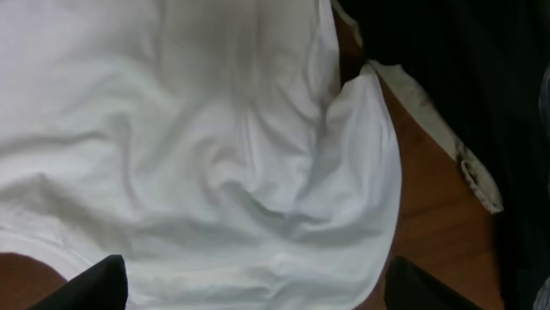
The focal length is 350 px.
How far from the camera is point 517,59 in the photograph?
0.286 meters

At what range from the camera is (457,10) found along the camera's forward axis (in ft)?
0.894

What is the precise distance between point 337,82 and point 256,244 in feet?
0.519

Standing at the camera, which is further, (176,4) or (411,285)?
(176,4)

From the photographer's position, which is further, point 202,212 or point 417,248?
point 417,248

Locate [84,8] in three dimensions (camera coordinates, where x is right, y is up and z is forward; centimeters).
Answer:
(-16.3, 12.5, 28.7)

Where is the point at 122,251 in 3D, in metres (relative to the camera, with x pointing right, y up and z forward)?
(-0.125, -0.079, 0.279)

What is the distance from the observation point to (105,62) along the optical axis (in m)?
0.287

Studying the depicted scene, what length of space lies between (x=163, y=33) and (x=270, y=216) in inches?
7.15

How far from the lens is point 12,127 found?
273 mm

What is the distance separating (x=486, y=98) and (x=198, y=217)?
0.796 feet

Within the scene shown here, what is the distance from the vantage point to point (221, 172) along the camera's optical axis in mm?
294

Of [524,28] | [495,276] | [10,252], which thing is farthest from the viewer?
[495,276]

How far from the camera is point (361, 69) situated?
316 mm

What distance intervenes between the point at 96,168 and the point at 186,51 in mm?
125

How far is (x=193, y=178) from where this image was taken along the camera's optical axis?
11.43 inches

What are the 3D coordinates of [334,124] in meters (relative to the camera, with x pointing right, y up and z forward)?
(0.052, 0.027, 0.310)

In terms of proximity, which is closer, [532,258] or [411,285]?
[411,285]

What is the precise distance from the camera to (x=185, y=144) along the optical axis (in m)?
0.291

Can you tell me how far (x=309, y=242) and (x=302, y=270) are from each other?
24 millimetres

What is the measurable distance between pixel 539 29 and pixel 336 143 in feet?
0.615

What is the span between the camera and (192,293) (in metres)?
0.284

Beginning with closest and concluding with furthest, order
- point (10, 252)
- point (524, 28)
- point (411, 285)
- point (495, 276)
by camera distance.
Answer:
point (411, 285), point (10, 252), point (524, 28), point (495, 276)
